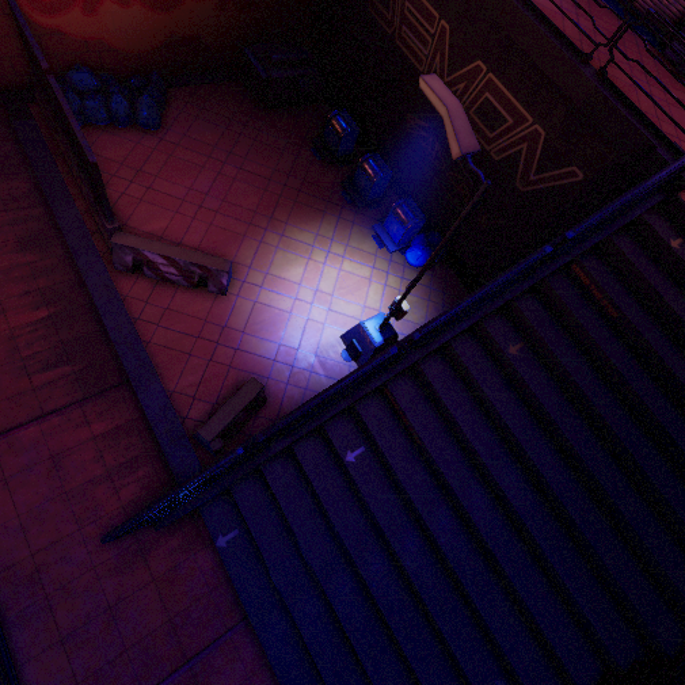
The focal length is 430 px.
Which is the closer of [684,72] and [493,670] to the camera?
[493,670]

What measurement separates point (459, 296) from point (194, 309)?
718 centimetres

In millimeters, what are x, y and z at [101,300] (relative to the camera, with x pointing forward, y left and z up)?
(9739, 5198, 956)

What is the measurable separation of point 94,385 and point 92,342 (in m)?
0.96

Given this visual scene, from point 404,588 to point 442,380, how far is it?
3.65 meters

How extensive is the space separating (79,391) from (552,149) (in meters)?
11.1

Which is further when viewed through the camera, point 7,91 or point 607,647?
point 7,91

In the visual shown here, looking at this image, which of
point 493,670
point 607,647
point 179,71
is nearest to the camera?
point 607,647

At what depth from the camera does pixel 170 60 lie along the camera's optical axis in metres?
12.6

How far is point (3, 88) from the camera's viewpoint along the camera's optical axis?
11.3 metres

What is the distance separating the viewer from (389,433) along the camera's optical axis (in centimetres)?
813

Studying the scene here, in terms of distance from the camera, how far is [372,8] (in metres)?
11.6

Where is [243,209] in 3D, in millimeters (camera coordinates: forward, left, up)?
(11748, 2654, 3647)

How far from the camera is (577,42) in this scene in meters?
9.00

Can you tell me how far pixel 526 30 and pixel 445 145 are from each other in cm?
341

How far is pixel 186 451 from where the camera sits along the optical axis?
8956 millimetres

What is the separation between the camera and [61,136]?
10.1 metres

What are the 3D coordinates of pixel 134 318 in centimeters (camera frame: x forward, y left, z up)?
(984, 452, 58)

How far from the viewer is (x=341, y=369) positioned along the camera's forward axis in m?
10.6

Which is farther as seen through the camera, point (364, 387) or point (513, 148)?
point (513, 148)

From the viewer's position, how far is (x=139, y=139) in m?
11.8

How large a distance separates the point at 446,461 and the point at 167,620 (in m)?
5.46

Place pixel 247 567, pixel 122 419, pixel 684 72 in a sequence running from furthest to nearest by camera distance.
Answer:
pixel 684 72, pixel 122 419, pixel 247 567
